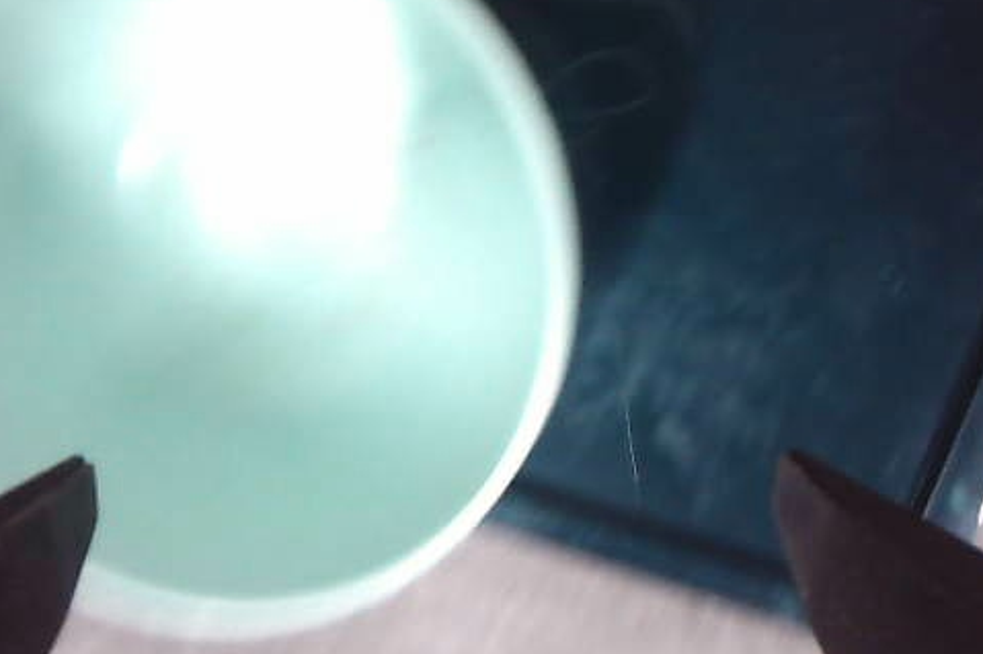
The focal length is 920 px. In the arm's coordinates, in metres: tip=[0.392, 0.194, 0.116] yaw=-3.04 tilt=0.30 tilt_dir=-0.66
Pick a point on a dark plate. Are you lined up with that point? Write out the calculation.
Dark plate: at (789, 183)
Spot straight below the gripper: (478, 414)
Offset right in the picture ≈ 0.053 m
Offset up in the picture ≈ 0.036 m
Picture right, in the arm's axes = (cos(yaw), sin(yaw)) = (cos(-3.04), sin(-3.04)) = (-0.995, -0.101)
Picture up, in the arm's axes = (-sin(yaw), cos(yaw)) = (0.101, -0.995)
Move = offset right * picture right + offset up * picture up = 0.053 * (-0.995, -0.101) + 0.036 * (0.101, -0.995) = (-0.049, -0.041) m
Target = tip + move = (0.392, 0.194) + (-0.049, -0.041) = (0.343, 0.153) m
Length of the move = sqrt((-0.049)^2 + (-0.041)^2) = 0.064 m
Lined up (within 0.02 m)? 0.064 >= 0.02, so no
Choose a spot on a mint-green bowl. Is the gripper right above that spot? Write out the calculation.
Mint-green bowl: at (204, 244)
Spot straight below the gripper: (478, 414)
Offset right in the picture ≈ -0.071 m
Offset up in the picture ≈ 0.018 m
Picture right, in the arm's axes = (cos(yaw), sin(yaw)) = (cos(-3.04), sin(-3.04)) = (-0.995, -0.101)
Picture up, in the arm's axes = (-sin(yaw), cos(yaw)) = (0.101, -0.995)
Move = offset right * picture right + offset up * picture up = -0.071 * (-0.995, -0.101) + 0.018 * (0.101, -0.995) = (0.072, -0.011) m
Target = tip + move = (0.392, 0.194) + (0.072, -0.011) = (0.464, 0.183) m
Length of the move = sqrt(0.072^2 + (-0.011)^2) = 0.073 m
Lined up (within 0.02 m)? 0.073 >= 0.02, so no
